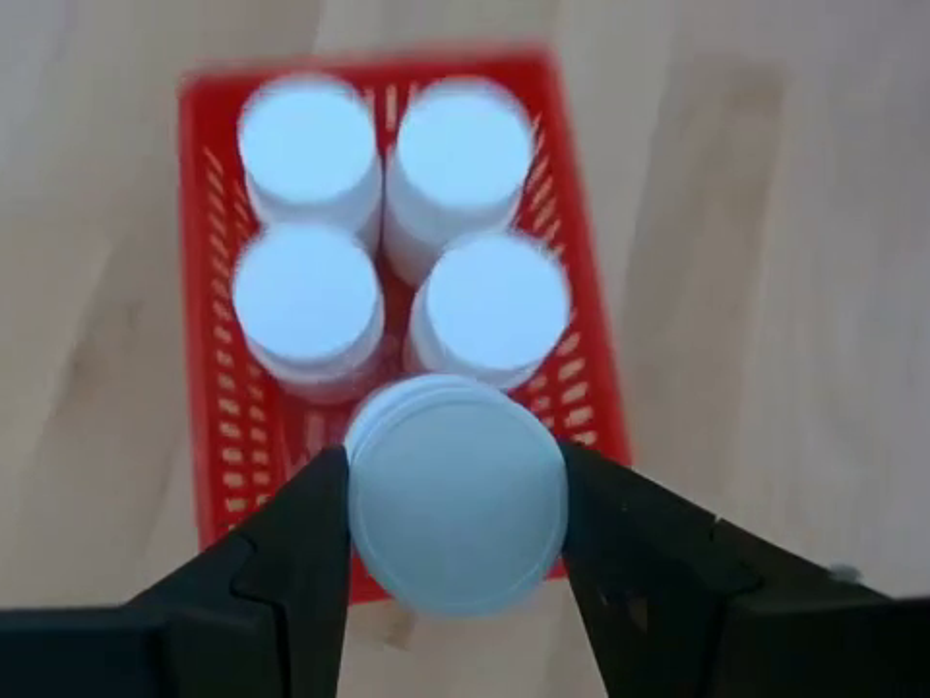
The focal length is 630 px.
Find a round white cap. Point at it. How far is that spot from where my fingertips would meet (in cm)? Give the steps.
Where the fingertips would meet: pixel (447, 466), depth ≈ 11.0 cm
Round white cap: pixel (458, 501), depth ≈ 9.7 cm
Forward = object depth - fingertip depth = 9.7 - 11.0 = -1.3 cm
Right of the fingertips ≈ 0.1 cm
Down from the fingertips ≈ 0.3 cm
Total distance = sqrt(forward^2 + right^2 + down^2) = sqrt((-1.3)^2 + 0.1^2 + 0.3^2) = 1.3 cm
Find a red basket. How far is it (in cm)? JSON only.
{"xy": [260, 433], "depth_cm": 19.1}
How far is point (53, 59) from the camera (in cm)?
24.7
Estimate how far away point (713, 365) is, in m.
0.228
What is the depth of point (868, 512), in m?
0.218
